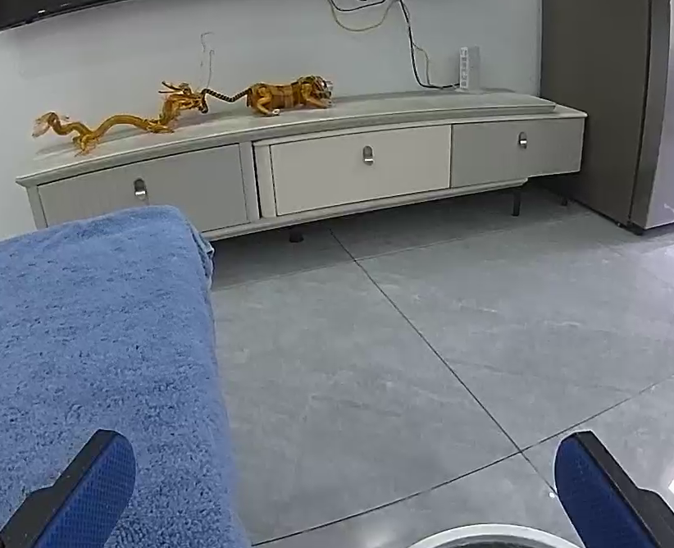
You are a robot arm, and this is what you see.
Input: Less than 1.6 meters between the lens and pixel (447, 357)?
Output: Yes.
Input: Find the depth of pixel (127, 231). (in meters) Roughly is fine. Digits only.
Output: 0.5
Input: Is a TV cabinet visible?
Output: Yes.
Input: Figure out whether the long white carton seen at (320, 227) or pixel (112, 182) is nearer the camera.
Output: No long white carton visible.
